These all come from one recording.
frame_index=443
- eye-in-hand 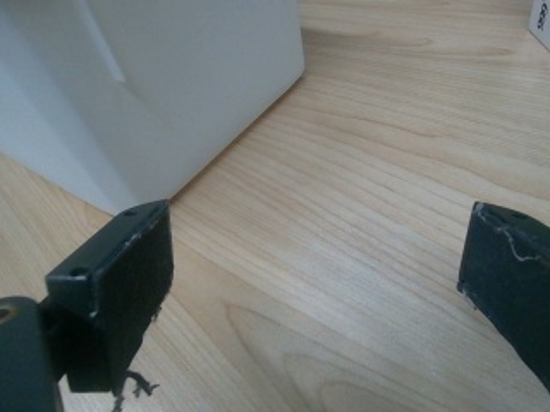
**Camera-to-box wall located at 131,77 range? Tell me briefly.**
About 14.7 cm from the camera.

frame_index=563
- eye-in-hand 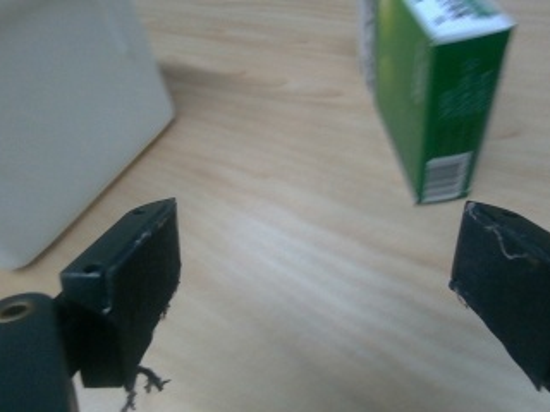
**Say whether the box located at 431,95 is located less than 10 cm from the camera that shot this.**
no

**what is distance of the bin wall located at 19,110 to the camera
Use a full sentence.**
The camera is 18.3 cm from the bin wall located at 19,110.

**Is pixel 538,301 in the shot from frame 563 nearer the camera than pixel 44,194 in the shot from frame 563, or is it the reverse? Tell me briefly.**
That would be pixel 538,301 in the shot from frame 563.

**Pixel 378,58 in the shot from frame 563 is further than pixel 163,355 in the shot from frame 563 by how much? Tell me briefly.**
It's 4.5 cm farther away.

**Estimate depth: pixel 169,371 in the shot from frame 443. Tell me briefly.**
13.1 cm or so.

